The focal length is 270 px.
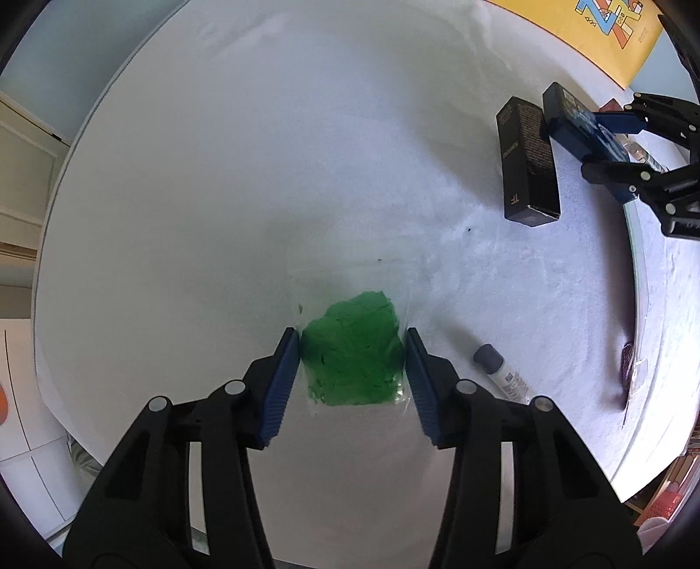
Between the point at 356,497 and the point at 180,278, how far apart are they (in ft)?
0.591

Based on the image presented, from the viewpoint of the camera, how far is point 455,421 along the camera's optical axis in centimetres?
6.7

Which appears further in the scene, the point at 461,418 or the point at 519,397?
the point at 519,397

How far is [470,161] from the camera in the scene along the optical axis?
153 mm

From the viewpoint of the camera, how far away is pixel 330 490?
0.133 metres

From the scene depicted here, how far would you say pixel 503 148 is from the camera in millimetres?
150

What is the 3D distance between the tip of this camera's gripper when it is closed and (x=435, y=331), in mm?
48

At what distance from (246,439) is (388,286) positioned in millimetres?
105

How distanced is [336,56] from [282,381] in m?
0.221

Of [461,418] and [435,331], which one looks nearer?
[461,418]

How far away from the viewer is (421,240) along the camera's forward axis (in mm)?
148

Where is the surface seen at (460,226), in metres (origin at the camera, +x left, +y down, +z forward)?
(-0.064, -0.029, 0.149)

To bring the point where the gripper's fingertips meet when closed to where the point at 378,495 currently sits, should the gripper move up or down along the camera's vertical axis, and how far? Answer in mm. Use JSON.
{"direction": "down", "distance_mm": 109}

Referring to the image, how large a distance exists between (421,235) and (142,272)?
0.182 metres

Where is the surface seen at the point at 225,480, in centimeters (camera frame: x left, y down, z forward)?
(2.9, 4.7, 4.3)

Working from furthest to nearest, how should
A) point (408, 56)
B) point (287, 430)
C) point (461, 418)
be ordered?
point (408, 56), point (287, 430), point (461, 418)

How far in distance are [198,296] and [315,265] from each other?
0.074m

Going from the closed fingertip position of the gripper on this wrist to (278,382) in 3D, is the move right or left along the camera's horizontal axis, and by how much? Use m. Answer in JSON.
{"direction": "left", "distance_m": 0.025}

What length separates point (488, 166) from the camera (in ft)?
0.504

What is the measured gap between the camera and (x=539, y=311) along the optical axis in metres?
0.146

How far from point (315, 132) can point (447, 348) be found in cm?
15.2

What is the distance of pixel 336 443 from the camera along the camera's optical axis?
5.37 inches

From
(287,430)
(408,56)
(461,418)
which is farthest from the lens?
(408,56)

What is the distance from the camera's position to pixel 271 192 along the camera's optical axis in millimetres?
148

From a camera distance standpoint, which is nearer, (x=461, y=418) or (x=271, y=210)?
(x=461, y=418)

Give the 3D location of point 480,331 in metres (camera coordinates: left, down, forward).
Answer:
(-0.075, 0.032, 0.144)

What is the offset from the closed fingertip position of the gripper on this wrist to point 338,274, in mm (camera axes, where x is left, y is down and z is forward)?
(7, -35, 14)
